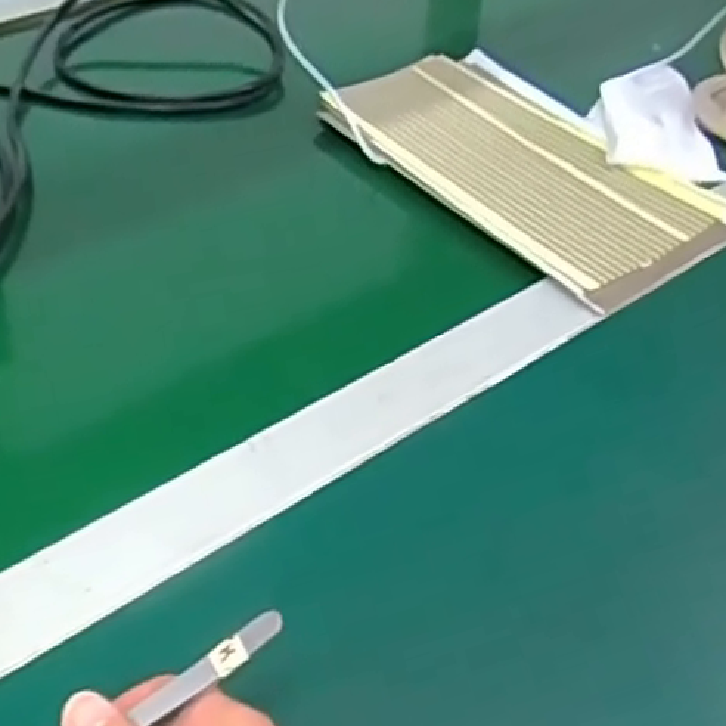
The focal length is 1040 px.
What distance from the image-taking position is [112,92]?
2.359 ft

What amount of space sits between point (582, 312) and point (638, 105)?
0.702 ft

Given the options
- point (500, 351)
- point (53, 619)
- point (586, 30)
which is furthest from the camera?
point (586, 30)

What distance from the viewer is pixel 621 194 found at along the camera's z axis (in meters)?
0.65

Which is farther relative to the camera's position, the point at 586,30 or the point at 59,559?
the point at 586,30

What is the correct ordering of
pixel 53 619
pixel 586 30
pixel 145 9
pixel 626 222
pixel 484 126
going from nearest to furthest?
1. pixel 53 619
2. pixel 626 222
3. pixel 484 126
4. pixel 145 9
5. pixel 586 30

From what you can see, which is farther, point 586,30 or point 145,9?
point 586,30

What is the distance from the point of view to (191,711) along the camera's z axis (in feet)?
1.06

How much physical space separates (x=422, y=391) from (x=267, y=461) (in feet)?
0.28

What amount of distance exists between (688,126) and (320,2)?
35.4 cm

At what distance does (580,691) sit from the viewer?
55.2 cm

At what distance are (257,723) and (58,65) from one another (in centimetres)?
54.0

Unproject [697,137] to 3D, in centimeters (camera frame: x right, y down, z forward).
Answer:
(22.0, -14.8, 68.6)

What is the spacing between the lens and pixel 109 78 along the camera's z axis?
0.72 meters

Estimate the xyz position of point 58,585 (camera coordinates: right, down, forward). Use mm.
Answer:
(-120, 87, 410)

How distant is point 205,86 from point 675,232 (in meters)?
0.33

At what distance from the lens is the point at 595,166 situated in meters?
0.66

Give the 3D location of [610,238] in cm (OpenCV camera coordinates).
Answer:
(14.5, -7.3, 61.1)

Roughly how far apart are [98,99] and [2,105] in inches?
2.97

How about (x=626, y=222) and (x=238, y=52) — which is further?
(x=238, y=52)

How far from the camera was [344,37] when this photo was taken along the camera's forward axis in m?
0.94

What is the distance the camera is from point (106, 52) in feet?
2.40

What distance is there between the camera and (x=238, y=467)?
456mm
